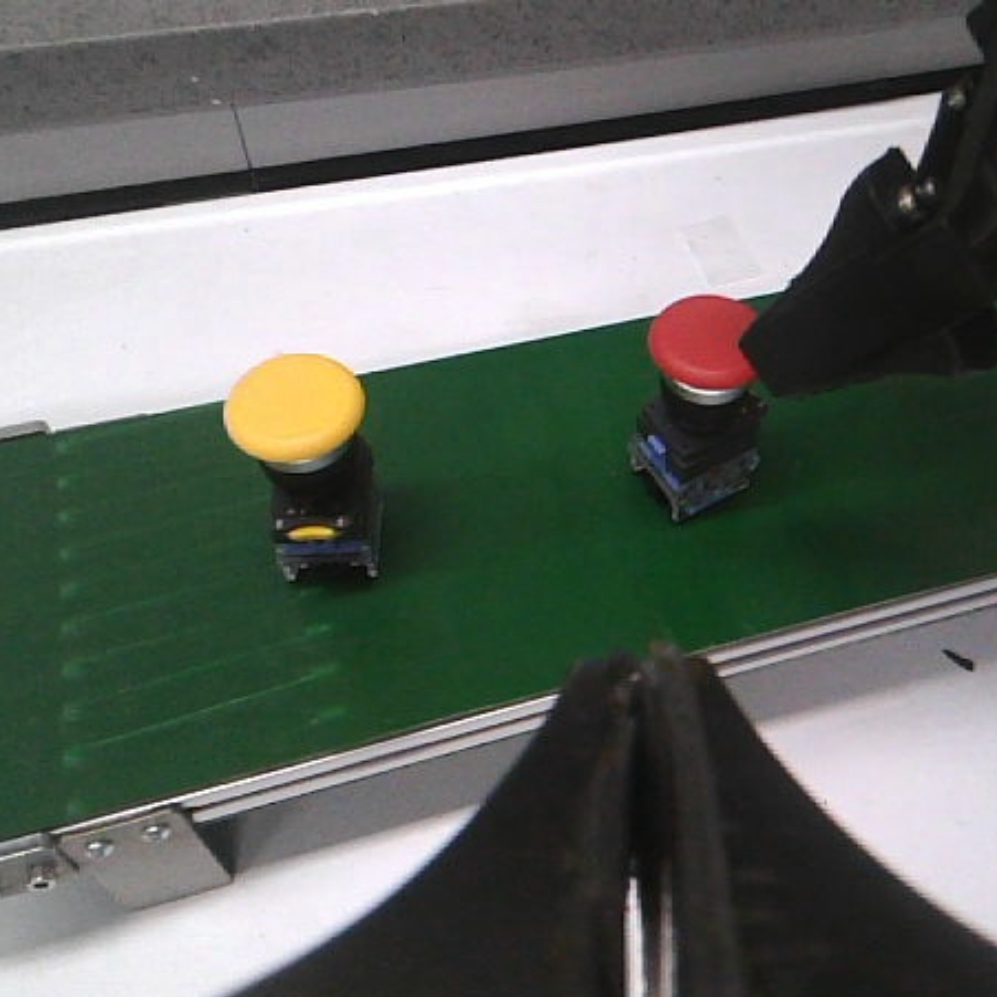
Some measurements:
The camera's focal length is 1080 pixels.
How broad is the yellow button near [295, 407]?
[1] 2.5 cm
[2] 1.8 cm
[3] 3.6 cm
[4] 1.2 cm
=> 3
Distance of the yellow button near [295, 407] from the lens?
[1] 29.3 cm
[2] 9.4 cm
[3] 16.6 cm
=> 1
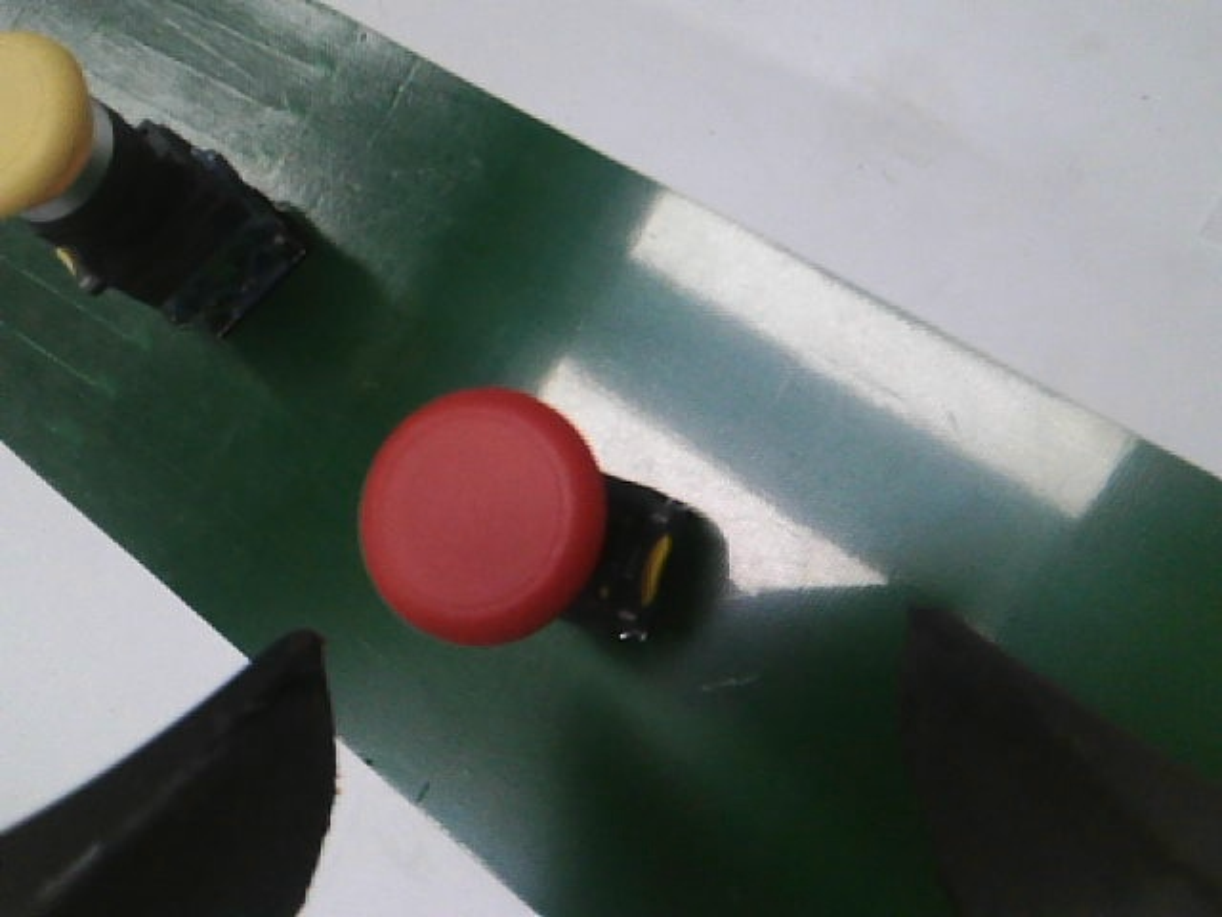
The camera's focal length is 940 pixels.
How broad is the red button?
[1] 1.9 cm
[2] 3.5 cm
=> 2
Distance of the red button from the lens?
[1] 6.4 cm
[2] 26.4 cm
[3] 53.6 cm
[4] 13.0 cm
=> 4
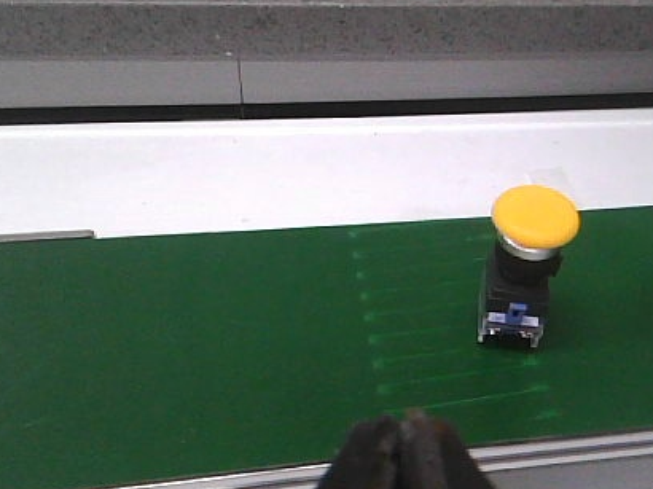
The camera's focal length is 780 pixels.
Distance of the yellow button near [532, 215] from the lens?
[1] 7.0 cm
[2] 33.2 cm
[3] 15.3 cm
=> 2
